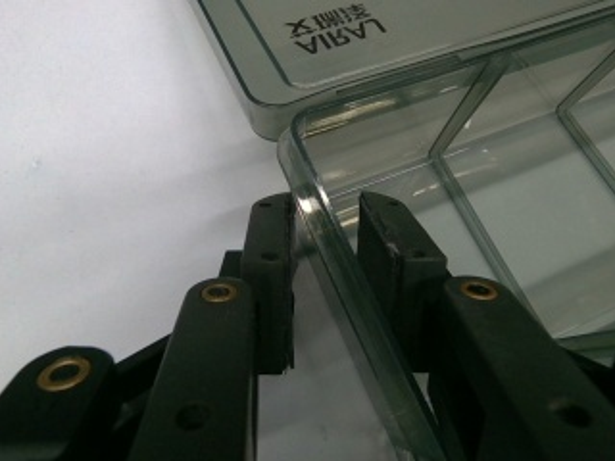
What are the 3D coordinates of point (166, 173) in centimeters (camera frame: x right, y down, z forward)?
(-4.1, -1.6, 12.0)

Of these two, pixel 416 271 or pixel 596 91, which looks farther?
pixel 596 91

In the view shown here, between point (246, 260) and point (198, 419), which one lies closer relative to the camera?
point (198, 419)

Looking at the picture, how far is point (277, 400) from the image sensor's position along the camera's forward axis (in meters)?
0.101

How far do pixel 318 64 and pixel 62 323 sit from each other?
94 millimetres

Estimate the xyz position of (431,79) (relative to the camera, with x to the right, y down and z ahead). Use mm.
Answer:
(28, -34, 94)

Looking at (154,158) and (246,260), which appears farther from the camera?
(154,158)

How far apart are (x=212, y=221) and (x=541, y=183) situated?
9.9 cm

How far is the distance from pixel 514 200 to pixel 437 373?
0.070 meters

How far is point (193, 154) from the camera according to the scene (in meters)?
0.123

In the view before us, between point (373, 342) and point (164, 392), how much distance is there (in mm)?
35

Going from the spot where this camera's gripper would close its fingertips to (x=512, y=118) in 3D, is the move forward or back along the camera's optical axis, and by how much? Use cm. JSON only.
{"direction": "forward", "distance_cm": 2.1}

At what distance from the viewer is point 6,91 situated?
0.125m

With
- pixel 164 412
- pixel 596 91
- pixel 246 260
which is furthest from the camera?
pixel 596 91

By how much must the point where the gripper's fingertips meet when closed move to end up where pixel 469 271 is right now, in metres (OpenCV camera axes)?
(0.037, 0.009, 0.004)

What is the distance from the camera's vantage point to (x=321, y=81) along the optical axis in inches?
4.33

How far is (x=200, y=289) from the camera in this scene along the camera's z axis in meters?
0.070

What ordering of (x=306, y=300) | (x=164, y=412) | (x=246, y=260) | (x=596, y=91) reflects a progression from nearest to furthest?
(x=164, y=412) < (x=246, y=260) < (x=306, y=300) < (x=596, y=91)

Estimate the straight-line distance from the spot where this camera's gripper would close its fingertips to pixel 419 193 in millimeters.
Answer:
30

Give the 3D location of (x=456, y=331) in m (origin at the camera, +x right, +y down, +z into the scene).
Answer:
(0.024, 0.016, 0.067)

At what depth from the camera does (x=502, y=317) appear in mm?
65

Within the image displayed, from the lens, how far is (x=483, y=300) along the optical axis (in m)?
0.069

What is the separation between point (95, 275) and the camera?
0.353 ft

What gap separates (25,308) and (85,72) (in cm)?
7.5

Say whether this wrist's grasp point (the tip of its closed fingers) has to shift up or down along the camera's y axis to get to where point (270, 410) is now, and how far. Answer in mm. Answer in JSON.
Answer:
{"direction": "down", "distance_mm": 41}

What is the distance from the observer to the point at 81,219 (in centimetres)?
11.3
